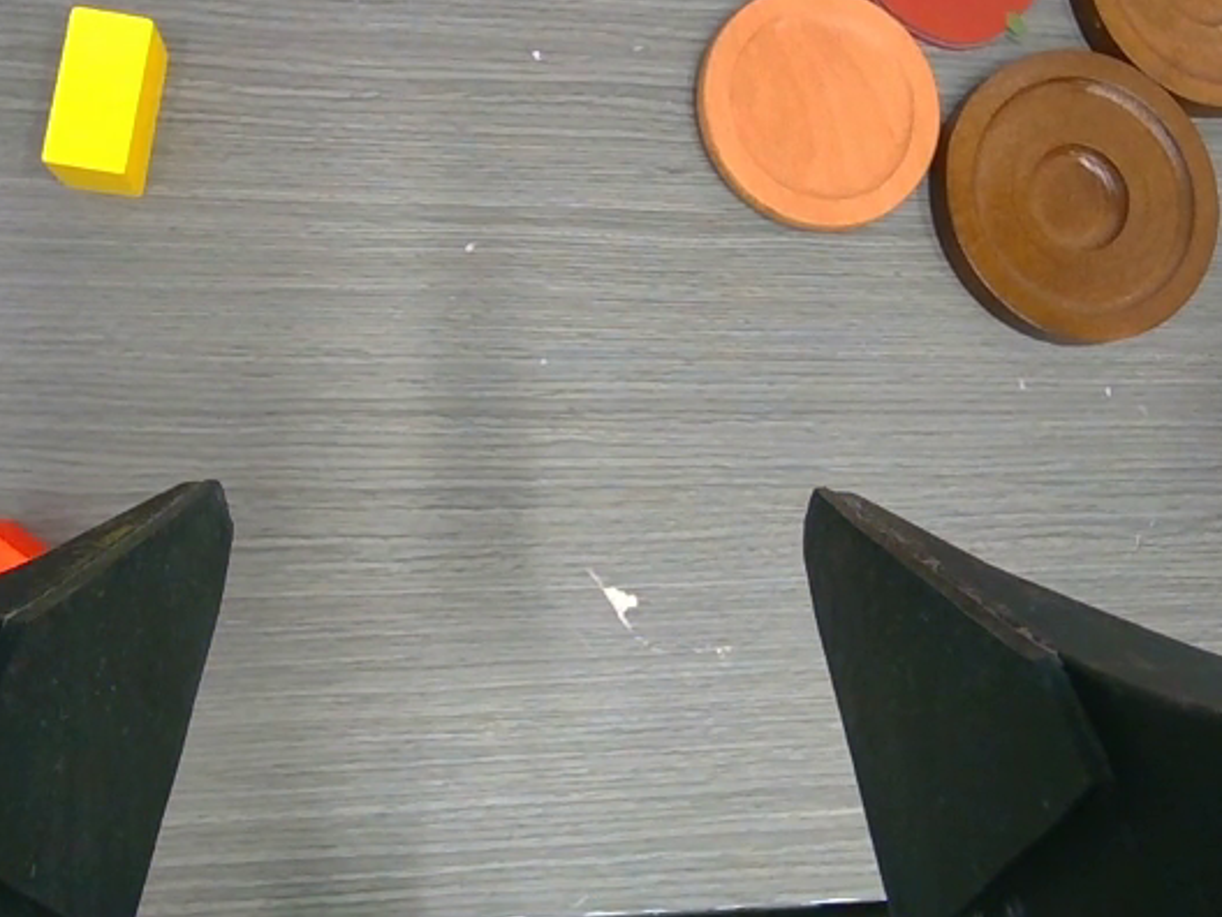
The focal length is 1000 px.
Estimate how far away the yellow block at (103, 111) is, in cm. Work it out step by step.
True size ≈ 5.4 cm
Opposite edges: (90, 188), (121, 14)
Apparent size = sqrt((121 - 90)^2 + (188 - 14)^2) = 177 px
Depth = focal length * true size / apparent size = 1000 * 5.4 / 177 = 30.5 cm
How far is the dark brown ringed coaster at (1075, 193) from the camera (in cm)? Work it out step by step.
True size ≈ 10.8 cm
Opposite edges: (1078, 52), (1078, 341)
Apparent size = 341 - 52 = 289 px
Depth = focal length * true size / apparent size = 1000 * 10.8 / 289 = 37.4 cm
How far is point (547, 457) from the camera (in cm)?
33.3
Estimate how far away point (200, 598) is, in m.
0.14
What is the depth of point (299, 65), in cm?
33.7
